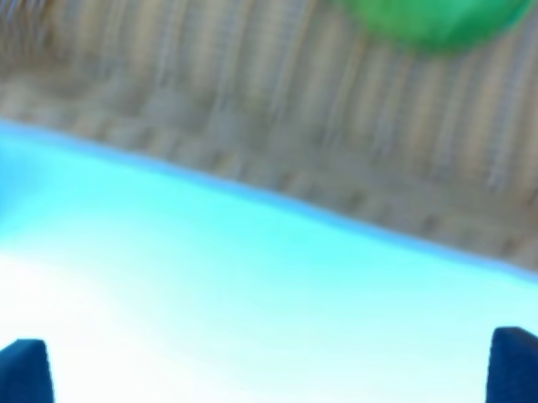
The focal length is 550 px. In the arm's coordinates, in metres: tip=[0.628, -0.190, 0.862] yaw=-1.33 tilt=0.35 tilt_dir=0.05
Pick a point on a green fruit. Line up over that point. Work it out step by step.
Green fruit: pixel (424, 23)
Going straight down, the gripper lands at: (239, 277)
Error right in the picture ~ 0.063 m
Error up in the picture ~ 0.098 m
Picture right, in the arm's axes = (cos(yaw), sin(yaw)) = (cos(-1.33), sin(-1.33)) = (0.238, -0.971)
Picture up, in the arm's axes = (-sin(yaw), cos(yaw)) = (0.971, 0.238)
Move = error right * picture right + error up * picture up = 0.063 * (0.238, -0.971) + 0.098 * (0.971, 0.238) = (0.110, -0.038) m
Goal = tip + move = (0.628, -0.190) + (0.110, -0.038) = (0.738, -0.228) m
Length of the move = sqrt(0.110**2 + (-0.038)**2) = 0.116 m
Lined up before moving (within 0.02 m)? 0.116 >= 0.02, so no
